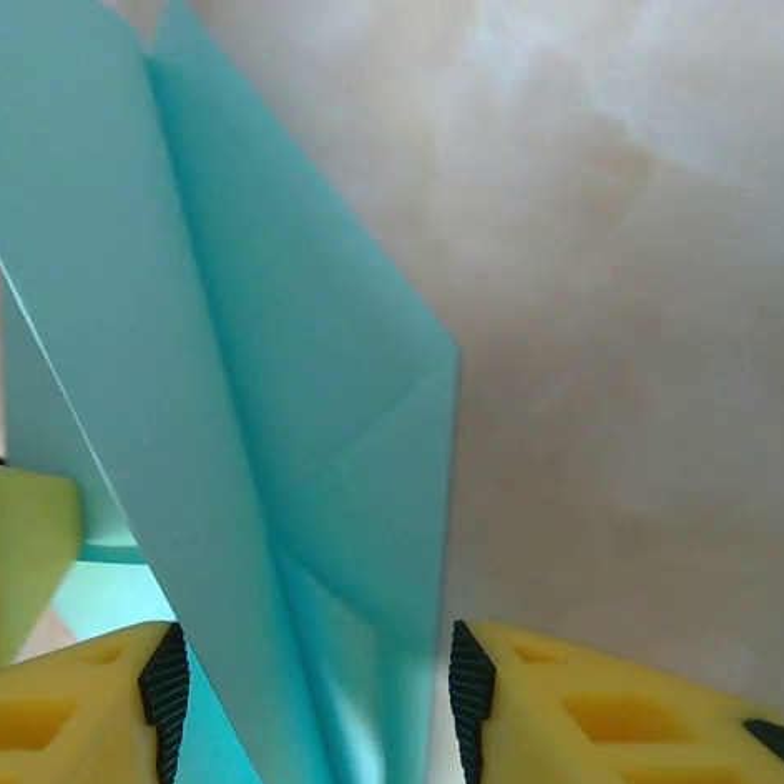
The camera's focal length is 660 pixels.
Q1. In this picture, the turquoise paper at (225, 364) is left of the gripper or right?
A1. left

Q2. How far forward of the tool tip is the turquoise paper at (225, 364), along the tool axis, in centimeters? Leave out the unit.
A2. 5

